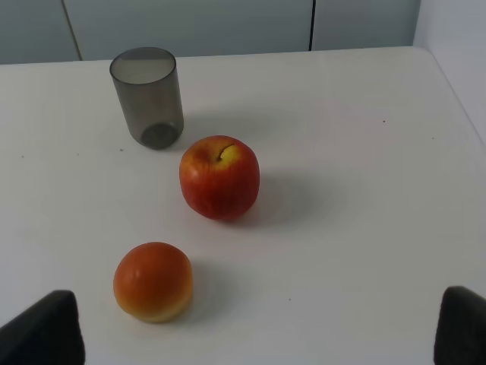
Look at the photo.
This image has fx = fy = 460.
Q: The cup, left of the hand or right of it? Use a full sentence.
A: With the gripper as reference, the cup sits to the left.
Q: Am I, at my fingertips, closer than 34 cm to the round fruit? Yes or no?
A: yes
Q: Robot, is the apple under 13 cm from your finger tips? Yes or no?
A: no
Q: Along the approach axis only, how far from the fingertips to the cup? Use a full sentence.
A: Along the gripper's pointing direction, the cup lies ahead of the fingertips by 36.8 cm.
